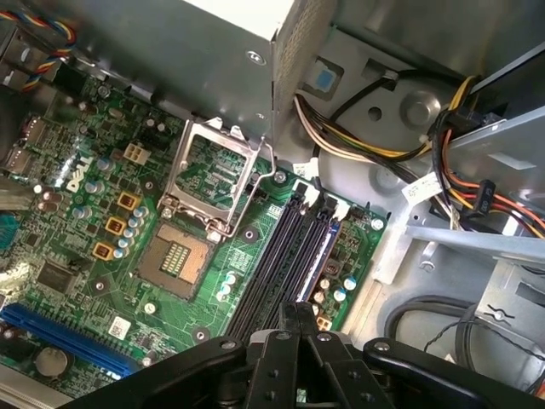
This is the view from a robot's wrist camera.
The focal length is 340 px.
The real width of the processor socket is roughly 4.0 cm.
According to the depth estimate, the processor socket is 22.3 cm from the camera.
